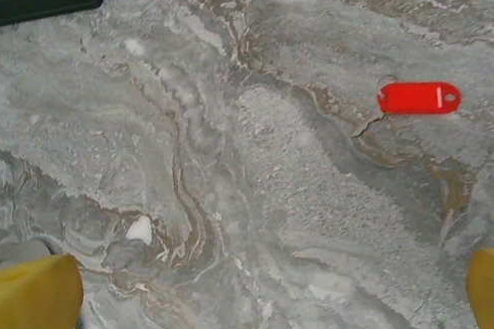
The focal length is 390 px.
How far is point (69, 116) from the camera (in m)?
0.349
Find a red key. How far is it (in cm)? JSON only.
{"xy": [399, 98], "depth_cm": 24.4}
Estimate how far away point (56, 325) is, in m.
0.085
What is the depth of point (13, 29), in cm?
45.7
